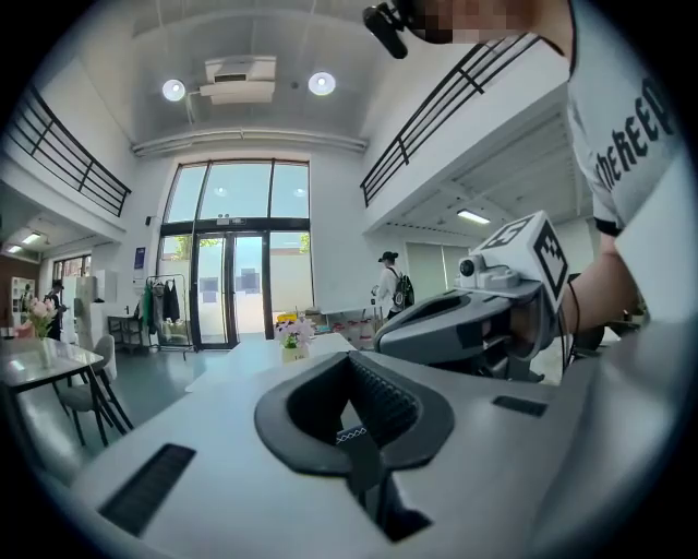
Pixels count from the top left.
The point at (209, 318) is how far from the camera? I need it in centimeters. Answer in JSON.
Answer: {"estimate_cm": 272.9}
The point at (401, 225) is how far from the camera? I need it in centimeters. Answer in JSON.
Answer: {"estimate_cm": 401.2}
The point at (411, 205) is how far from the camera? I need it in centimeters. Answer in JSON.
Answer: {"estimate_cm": 296.3}
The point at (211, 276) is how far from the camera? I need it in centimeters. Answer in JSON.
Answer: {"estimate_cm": 282.6}
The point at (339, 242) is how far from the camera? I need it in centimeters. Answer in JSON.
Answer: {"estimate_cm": 348.6}
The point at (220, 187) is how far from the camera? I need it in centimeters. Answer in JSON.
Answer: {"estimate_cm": 296.7}
